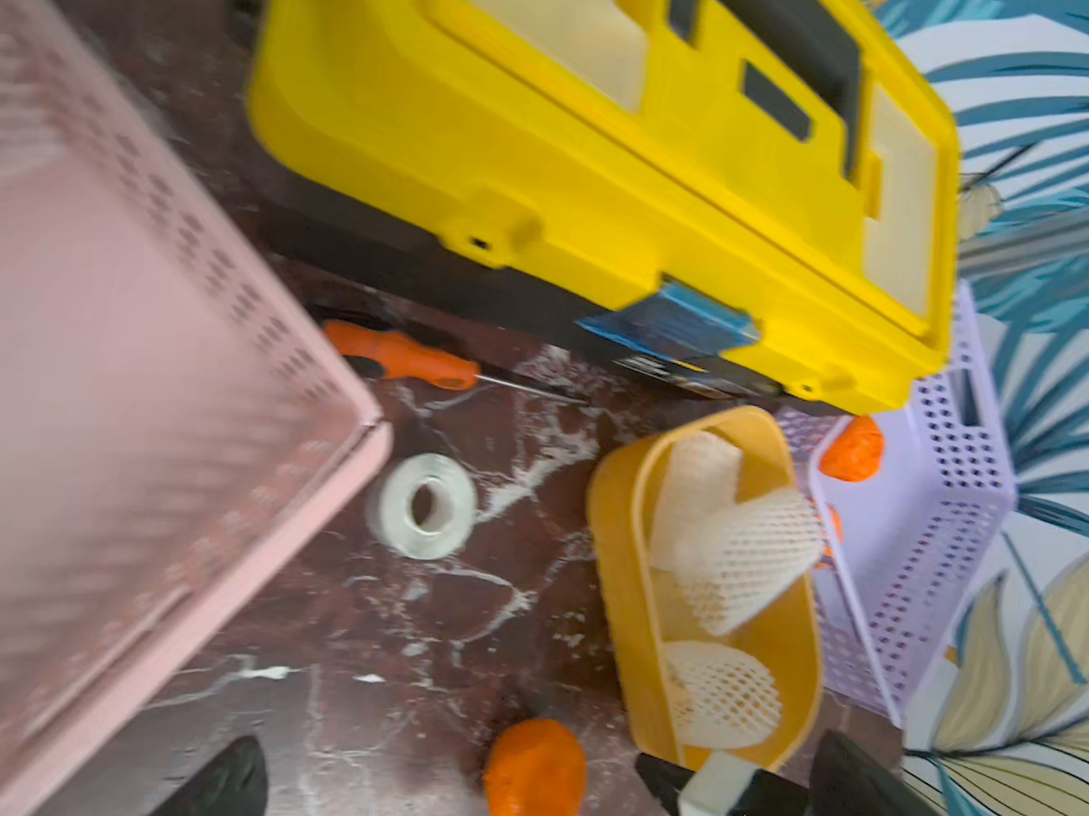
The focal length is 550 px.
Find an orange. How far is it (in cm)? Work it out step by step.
Position in the image: (532, 781)
Edge pixels: (485, 769), (584, 793)
Apparent span = sqrt((584 - 485)^2 + (793 - 769)^2) = 102 px
Actual span: about 6.2 cm
Distance from the camera = focal length * actual span / apparent span = 550 * 6.2 / 102 = 33.4 cm
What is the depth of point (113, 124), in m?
0.189
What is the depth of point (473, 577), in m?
0.343
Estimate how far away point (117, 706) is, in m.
0.180
